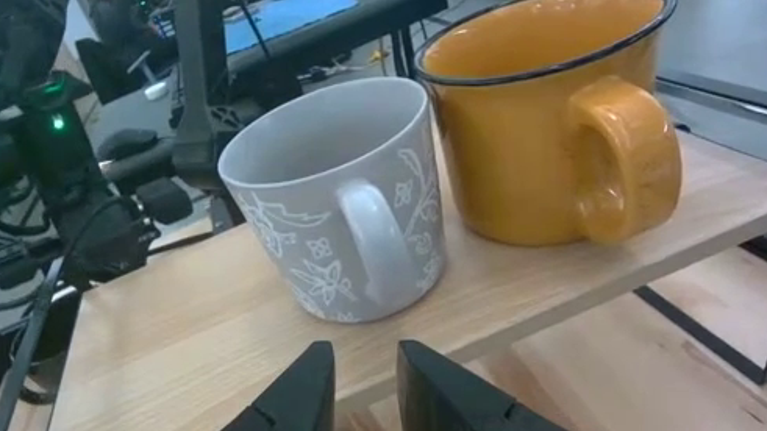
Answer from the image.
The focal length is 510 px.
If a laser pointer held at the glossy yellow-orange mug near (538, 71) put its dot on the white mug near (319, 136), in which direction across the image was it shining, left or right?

Left

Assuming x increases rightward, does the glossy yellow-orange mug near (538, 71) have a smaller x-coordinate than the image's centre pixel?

No

